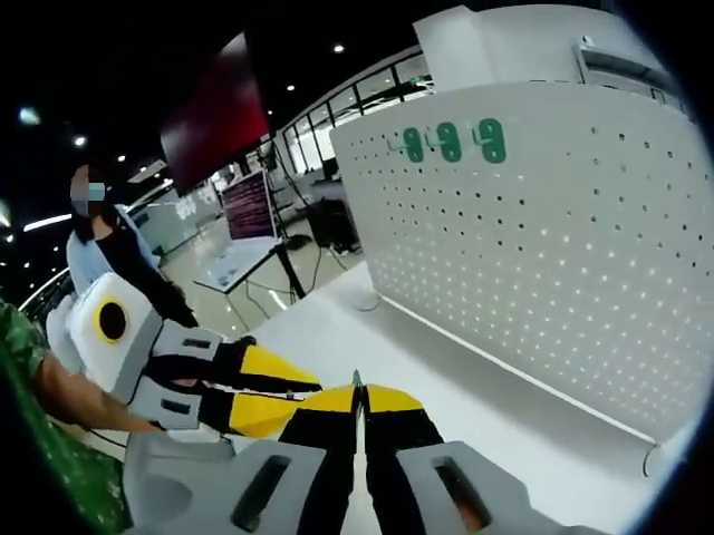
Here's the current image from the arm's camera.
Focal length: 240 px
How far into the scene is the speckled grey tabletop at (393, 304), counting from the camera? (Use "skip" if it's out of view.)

skip

What distance separates the white perforated pegboard panel at (558, 256) from the camera? (Use "skip" if it's out of view.)

6.7 in

The spot at pixel (343, 128) vs the spot at pixel (301, 240): is the first one farther from the camera? True or false?

False

Say the depth of the spot at pixel (189, 132).

20.4 in

